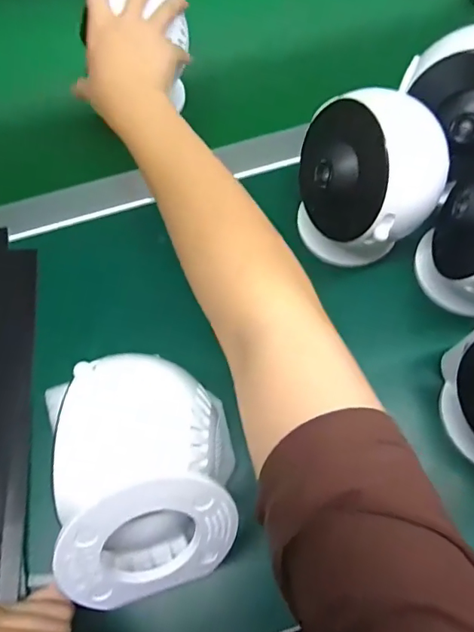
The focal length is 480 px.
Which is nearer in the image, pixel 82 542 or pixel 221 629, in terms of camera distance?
pixel 82 542

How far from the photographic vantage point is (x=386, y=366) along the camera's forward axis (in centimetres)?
39.5

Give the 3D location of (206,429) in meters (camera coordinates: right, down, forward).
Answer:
(-0.017, 0.062, 0.259)

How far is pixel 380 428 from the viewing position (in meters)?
0.186

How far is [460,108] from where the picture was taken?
0.349 meters

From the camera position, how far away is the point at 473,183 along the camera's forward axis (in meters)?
0.324

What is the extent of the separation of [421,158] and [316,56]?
0.318 m

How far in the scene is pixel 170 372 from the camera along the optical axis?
270mm

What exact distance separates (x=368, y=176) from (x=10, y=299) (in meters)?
0.320

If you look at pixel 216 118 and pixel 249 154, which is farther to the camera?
pixel 216 118

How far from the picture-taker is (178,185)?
0.287 metres

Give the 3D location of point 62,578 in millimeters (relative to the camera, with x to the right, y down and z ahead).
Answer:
(-78, 117, 213)

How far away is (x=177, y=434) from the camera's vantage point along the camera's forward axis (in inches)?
9.68

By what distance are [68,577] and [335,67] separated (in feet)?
1.855

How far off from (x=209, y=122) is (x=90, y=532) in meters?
0.432

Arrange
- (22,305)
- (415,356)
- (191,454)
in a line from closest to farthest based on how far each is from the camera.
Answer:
(191,454) < (415,356) < (22,305)

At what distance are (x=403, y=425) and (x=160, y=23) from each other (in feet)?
1.216

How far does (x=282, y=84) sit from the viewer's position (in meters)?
0.546

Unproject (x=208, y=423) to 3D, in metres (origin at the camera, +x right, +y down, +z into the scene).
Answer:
(-0.016, 0.059, 0.262)

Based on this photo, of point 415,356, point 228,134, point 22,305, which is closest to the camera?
point 415,356

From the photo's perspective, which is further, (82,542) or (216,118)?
(216,118)

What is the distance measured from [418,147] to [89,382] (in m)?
0.258

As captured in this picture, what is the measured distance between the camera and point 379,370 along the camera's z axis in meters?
0.397
